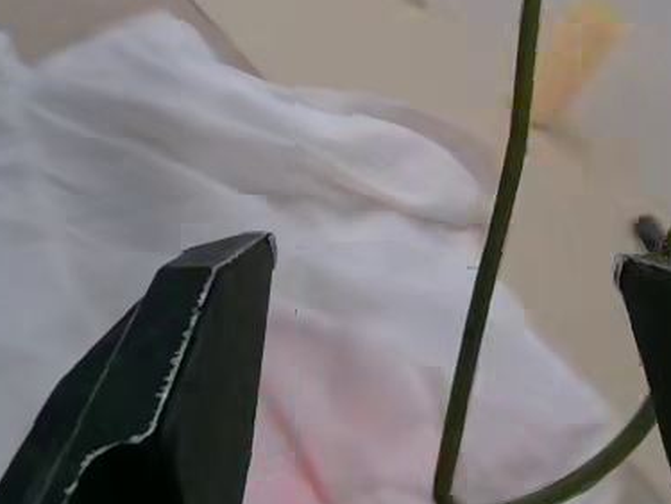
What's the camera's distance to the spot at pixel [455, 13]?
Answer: 799 mm
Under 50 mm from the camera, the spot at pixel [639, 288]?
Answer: no
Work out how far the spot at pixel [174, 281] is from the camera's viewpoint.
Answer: 78 mm
